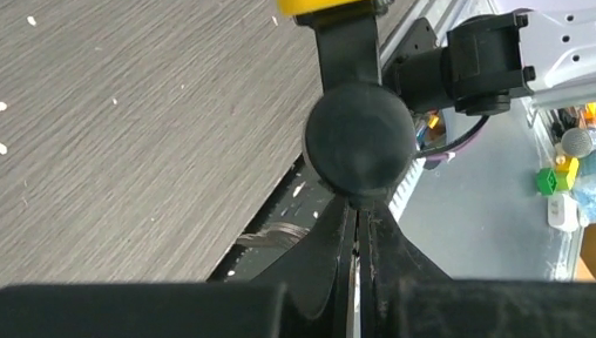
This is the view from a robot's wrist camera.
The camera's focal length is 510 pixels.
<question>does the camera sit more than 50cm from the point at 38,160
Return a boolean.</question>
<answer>False</answer>
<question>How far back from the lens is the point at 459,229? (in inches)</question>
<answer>23.7in.</answer>
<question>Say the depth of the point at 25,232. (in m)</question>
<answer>0.293m.</answer>
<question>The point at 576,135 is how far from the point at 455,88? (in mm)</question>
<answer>499mm.</answer>
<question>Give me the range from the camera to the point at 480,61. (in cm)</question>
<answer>43.1cm.</answer>
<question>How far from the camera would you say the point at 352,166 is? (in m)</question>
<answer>0.099m.</answer>
